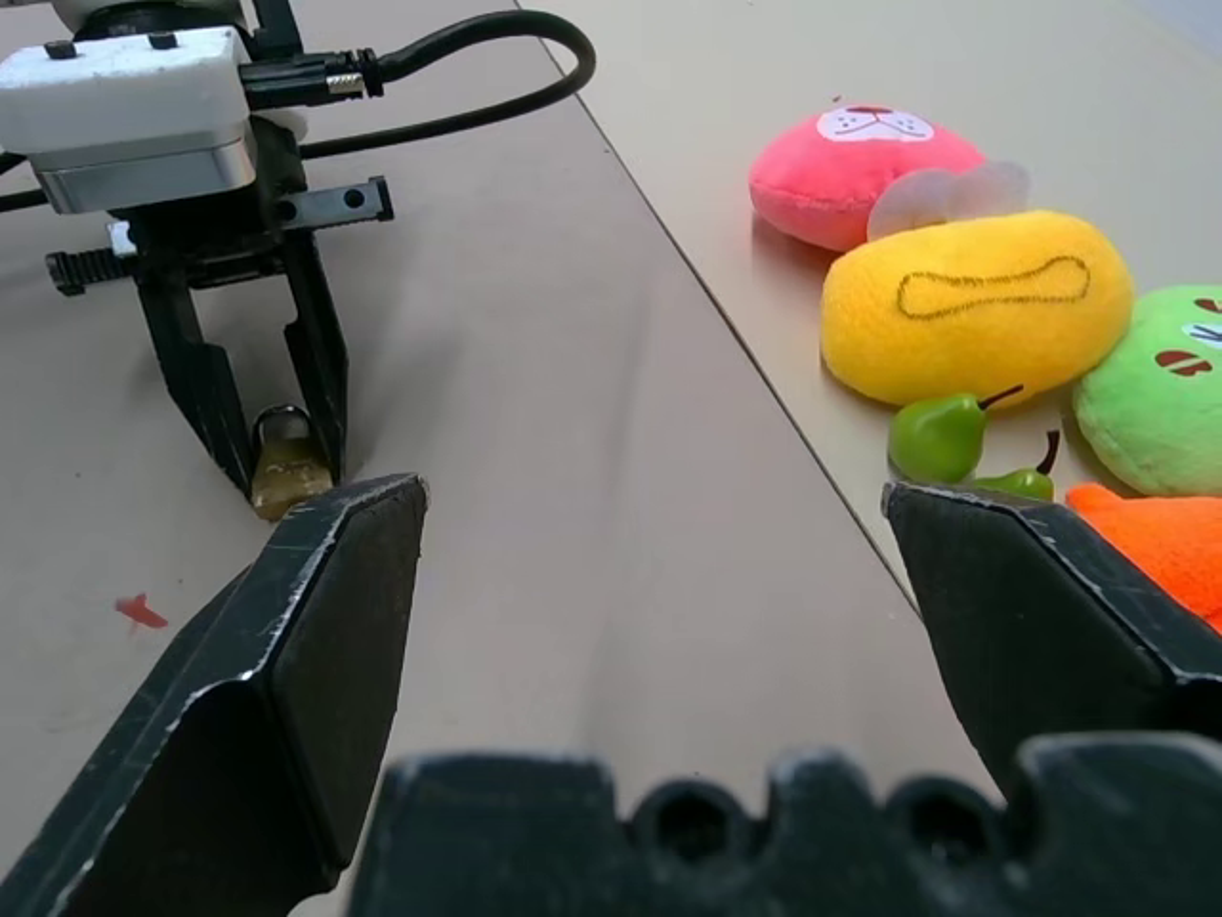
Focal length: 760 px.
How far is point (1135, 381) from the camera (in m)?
0.235
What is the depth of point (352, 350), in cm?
25.9
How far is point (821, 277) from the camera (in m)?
0.297
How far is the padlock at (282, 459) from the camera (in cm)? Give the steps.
Actual span ≈ 2.0 cm
Edge pixels: (252, 475), (317, 443)
Span in the image = √((317 - 252)² + (475 - 443)²) = 72 px
Depth = focal length · actual span / span in the image = 760 · 2.0 / 72 = 21.1 cm
